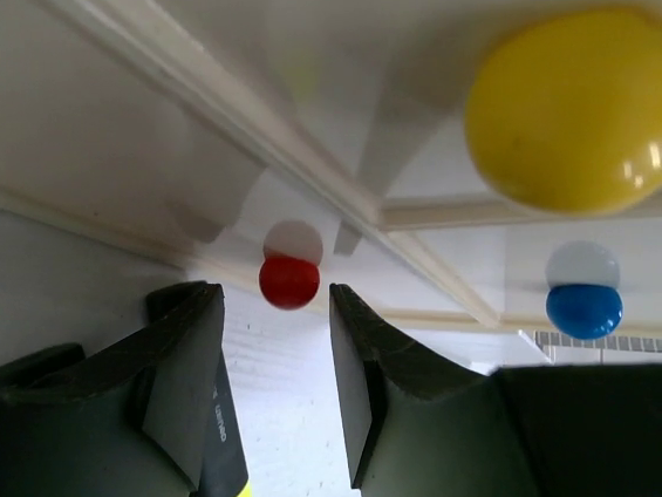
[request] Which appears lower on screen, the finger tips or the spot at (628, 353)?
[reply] the spot at (628, 353)
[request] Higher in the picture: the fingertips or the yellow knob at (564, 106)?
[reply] the yellow knob at (564, 106)
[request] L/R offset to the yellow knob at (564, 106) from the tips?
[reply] 0.029 m right
